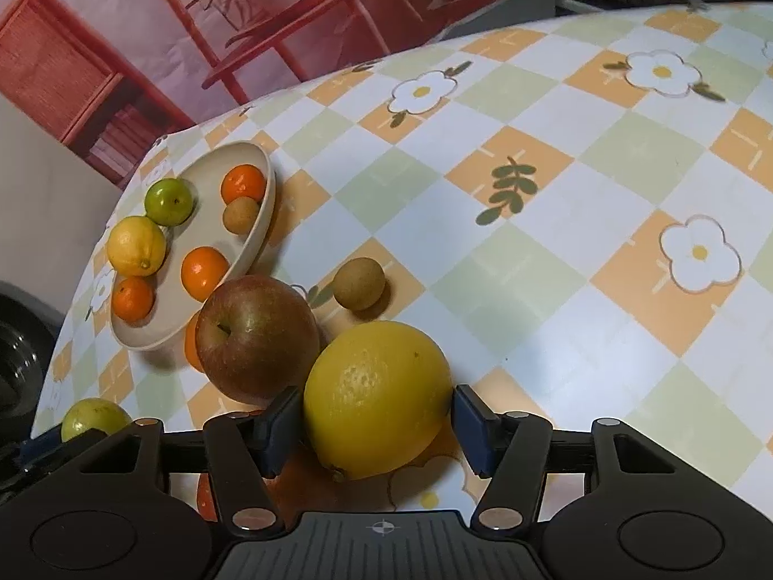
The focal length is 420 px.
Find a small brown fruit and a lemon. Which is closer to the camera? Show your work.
Small brown fruit: at (358, 284), depth ≈ 20.9 cm
Lemon: at (376, 393), depth ≈ 12.8 cm
Depths: 12.8 < 20.9
Closer to the camera: lemon
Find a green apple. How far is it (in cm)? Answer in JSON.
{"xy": [168, 200], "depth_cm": 33.7}
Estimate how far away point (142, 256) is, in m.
0.32
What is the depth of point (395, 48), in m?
0.84
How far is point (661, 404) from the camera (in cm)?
13.4
